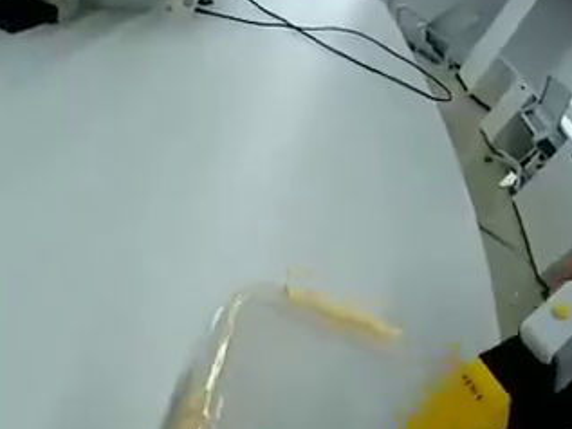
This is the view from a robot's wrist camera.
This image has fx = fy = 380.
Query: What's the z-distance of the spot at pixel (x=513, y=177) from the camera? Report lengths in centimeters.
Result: 287.0 centimetres
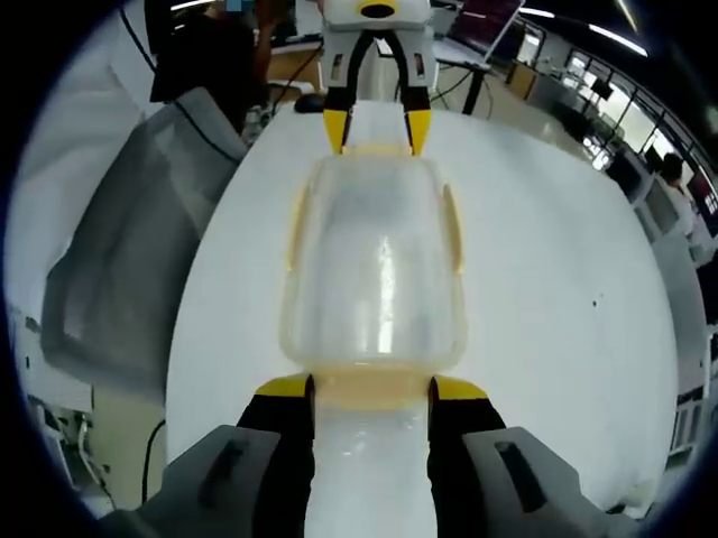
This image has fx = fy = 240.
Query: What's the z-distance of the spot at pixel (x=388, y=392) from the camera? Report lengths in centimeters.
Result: 11.0 centimetres
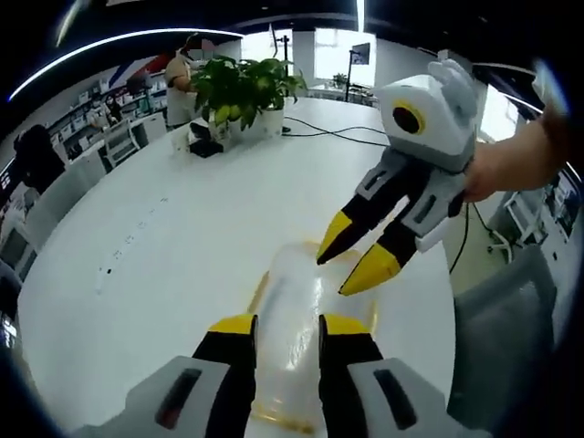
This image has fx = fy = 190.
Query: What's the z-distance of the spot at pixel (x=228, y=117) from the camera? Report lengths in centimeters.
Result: 46.7 centimetres
